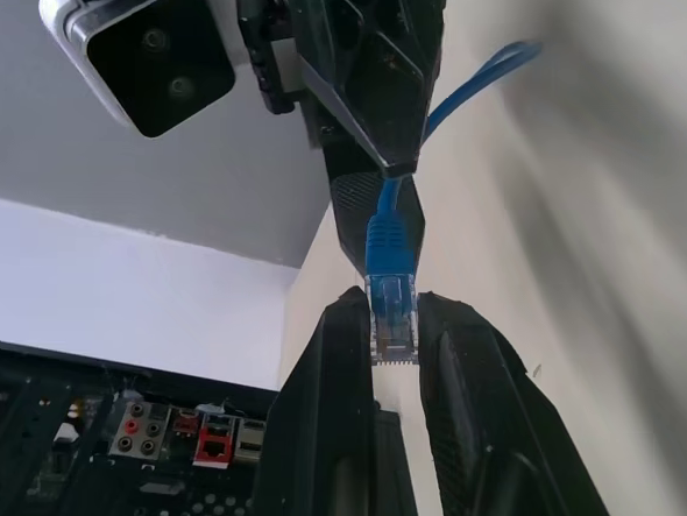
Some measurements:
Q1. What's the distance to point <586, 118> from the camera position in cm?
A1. About 20.4 centimeters.

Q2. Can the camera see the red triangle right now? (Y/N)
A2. N

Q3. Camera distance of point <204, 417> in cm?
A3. About 26.7 centimeters from the camera.

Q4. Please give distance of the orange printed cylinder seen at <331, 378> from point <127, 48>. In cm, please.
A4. I don't see the orange printed cylinder anywhere in the frame.

